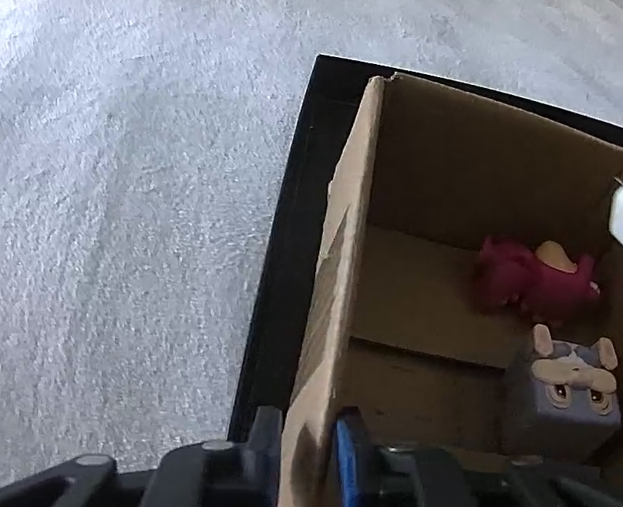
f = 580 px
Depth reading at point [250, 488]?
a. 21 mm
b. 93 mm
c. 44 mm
b
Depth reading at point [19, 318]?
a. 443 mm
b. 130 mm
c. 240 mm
c
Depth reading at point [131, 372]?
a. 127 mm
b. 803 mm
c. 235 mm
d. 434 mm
c
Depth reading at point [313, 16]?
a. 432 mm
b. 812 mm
a
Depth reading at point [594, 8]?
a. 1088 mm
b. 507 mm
b
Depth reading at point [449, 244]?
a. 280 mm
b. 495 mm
a
